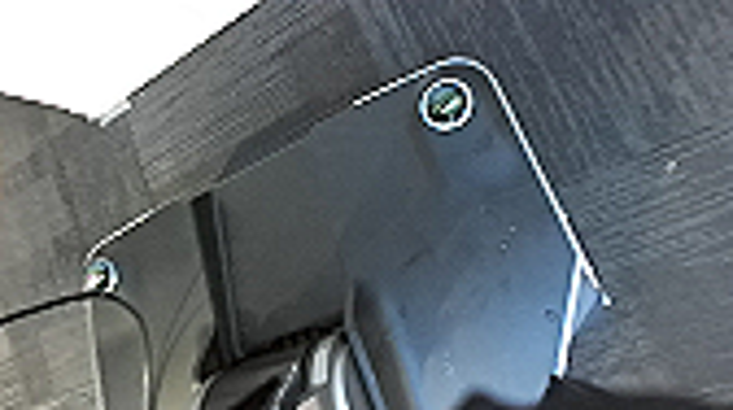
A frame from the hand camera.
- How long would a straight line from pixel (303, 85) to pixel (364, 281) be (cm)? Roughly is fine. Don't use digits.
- forty-nine centimetres
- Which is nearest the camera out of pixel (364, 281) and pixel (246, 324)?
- pixel (364, 281)
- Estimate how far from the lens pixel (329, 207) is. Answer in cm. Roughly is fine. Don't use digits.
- forty-five centimetres
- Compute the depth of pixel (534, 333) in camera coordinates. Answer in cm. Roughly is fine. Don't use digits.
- thirty-five centimetres
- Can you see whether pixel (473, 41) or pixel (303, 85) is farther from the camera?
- pixel (303, 85)
